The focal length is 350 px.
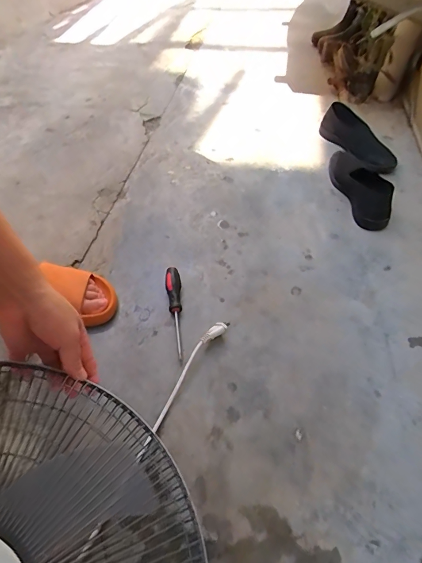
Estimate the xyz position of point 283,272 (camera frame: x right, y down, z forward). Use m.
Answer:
(0.149, -0.019, 0.719)

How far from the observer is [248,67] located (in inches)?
54.48

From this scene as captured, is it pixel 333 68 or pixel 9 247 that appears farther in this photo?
pixel 333 68

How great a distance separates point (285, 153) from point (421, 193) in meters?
0.434

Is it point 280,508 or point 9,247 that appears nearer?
point 9,247

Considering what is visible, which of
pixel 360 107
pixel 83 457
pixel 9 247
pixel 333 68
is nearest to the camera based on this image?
pixel 9 247

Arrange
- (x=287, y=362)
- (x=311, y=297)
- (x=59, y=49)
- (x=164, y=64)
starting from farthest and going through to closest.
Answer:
(x=59, y=49), (x=164, y=64), (x=311, y=297), (x=287, y=362)

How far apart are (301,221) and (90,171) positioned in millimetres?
581

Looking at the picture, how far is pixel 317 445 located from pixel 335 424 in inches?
1.75

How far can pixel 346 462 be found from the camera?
1.619 feet

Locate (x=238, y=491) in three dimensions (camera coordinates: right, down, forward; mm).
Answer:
(38, 288, 479)

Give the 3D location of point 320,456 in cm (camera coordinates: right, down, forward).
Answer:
(15.5, 24.9, 49.7)

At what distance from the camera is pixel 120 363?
1.924 feet

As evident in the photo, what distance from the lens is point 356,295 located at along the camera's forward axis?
0.692m

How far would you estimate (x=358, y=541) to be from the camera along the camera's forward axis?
0.445 m

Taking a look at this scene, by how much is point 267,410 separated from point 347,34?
140.0 cm

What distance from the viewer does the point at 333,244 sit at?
30.41 inches

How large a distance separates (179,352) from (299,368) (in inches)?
8.09

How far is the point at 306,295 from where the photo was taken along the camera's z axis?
0.686m

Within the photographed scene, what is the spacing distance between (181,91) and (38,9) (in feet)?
4.378

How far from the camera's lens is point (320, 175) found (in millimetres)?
926

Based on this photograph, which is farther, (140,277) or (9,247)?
(140,277)

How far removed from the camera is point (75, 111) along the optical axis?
3.837ft
